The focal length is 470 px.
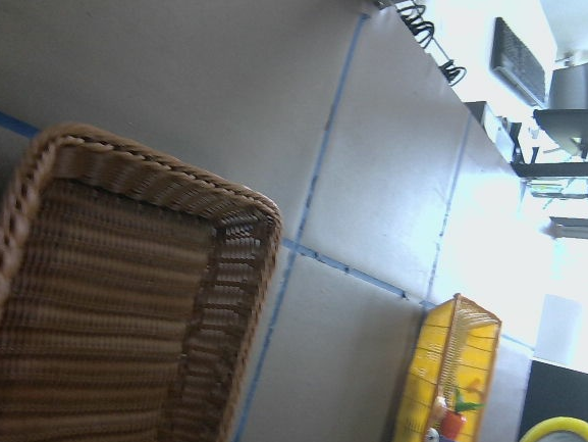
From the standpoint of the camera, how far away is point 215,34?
0.493 metres

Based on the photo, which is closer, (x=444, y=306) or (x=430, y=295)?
(x=444, y=306)

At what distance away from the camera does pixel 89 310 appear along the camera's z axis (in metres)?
0.409

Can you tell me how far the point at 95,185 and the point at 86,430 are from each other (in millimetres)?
211

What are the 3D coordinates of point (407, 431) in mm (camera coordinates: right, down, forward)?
(193, 358, 807)

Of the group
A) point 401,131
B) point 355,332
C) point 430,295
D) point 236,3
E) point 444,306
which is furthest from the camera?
point 430,295

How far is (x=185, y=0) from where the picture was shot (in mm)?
464

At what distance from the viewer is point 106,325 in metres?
0.422

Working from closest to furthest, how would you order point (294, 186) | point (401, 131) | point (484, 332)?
point (294, 186), point (401, 131), point (484, 332)

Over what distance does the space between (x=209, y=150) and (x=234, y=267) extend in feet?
0.411

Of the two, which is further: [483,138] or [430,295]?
[483,138]

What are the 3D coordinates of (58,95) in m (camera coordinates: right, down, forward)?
(-0.189, -0.101, 0.383)

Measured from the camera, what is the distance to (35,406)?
1.251ft

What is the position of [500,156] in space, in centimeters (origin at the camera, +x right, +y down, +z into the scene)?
(49.5, -15.4, 112.2)

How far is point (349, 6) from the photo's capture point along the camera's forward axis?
2.134 feet

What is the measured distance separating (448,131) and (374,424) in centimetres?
54.8

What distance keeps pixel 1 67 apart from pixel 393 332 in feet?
2.199

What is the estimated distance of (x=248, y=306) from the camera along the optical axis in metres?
0.470

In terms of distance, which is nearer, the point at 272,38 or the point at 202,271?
the point at 202,271

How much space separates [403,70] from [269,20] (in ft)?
0.994

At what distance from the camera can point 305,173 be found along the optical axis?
61.2cm

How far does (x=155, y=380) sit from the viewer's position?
46.0cm

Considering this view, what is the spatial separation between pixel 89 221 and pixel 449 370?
82.1 cm
